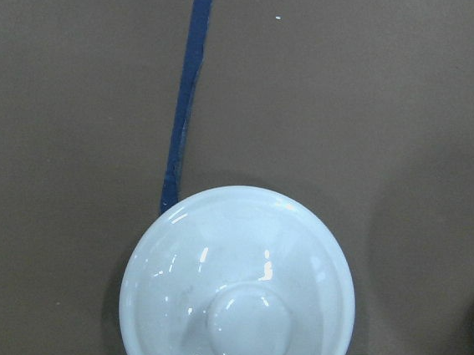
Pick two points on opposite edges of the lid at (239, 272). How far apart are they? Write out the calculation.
True size ≈ 10.8 cm
Edge pixels: (125, 272), (349, 272)
Size in pixels = 349 − 125 = 224 px
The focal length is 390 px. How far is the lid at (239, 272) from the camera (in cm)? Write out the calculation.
Depth = focal length × true size ÷ size in pixels = 390 × 10.8 ÷ 224 = 18.8 cm
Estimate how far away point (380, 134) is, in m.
0.208
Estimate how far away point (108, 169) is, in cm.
19.8
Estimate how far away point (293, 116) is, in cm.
20.6
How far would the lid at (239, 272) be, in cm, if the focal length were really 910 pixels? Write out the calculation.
Depth = focal length × true size ÷ size in pixels = 910 × 10.8 ÷ 224 = 43.9 cm
